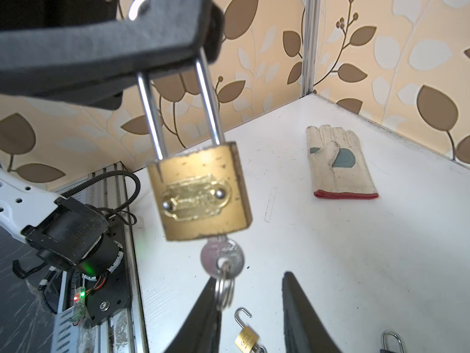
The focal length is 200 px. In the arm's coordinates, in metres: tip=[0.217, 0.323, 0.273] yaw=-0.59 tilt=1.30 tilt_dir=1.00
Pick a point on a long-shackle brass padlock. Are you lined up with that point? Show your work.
Long-shackle brass padlock: at (198, 185)
Going straight down, the gripper lands at: (250, 283)
Offset right in the image ≈ -0.009 m
Offset up in the image ≈ 0.005 m
Image right, in the arm's axes = (cos(yaw), sin(yaw)) = (cos(-0.59), sin(-0.59)) = (0.831, -0.556)
Image up, in the arm's axes = (-sin(yaw), cos(yaw)) = (0.556, 0.831)
Move = offset right × image right + offset up × image up = -0.009 × (0.831, -0.556) + 0.005 × (0.556, 0.831) = (-0.005, 0.009) m
Goal = tip + move = (0.217, 0.323) + (-0.005, 0.009) = (0.212, 0.332) m
Length of the move = √((-0.005)² + 0.009²) = 0.010 m
Lined up (within 0.02 m)? 0.010 < 0.02, so yes
